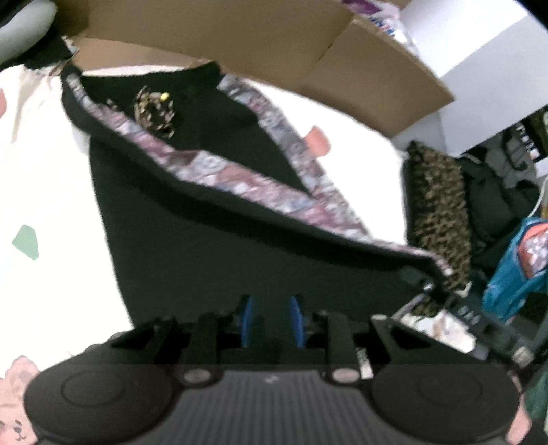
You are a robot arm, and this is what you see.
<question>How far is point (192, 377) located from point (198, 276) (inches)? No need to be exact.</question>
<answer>8</answer>
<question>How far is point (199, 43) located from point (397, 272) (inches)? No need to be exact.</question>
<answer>19</answer>
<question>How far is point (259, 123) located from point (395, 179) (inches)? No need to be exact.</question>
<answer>11</answer>
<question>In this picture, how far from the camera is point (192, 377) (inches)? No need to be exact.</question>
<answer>2</answer>
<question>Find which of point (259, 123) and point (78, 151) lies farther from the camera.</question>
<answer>point (259, 123)</answer>
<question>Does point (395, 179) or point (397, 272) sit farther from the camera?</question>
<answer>point (395, 179)</answer>
